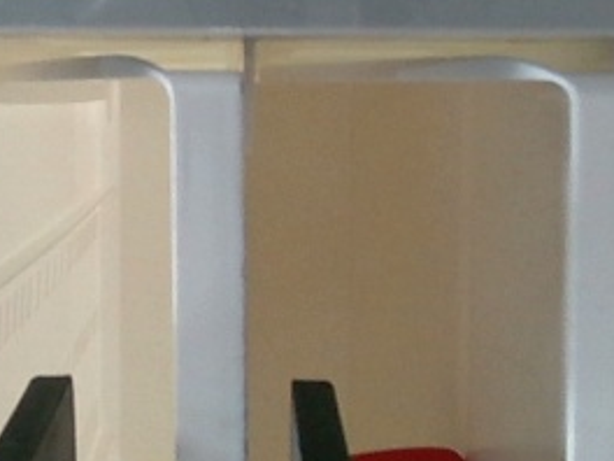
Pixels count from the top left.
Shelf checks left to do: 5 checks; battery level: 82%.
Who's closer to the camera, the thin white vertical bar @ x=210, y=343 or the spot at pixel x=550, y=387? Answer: The thin white vertical bar @ x=210, y=343
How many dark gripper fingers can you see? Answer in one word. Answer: Two
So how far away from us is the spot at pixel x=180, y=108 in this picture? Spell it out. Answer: Fourteen centimetres
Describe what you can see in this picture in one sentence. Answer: Your dark gripper fingers point towards beige-walled open compartments framed by smooth grey uprights with curved corners, with a bit of something red showing at the bottom edge.
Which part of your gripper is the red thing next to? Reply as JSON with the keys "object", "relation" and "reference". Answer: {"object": "red thing", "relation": "next to", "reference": "right gripper finger"}
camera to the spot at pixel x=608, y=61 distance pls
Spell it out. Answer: Fifteen centimetres
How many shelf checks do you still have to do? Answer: 5 checks
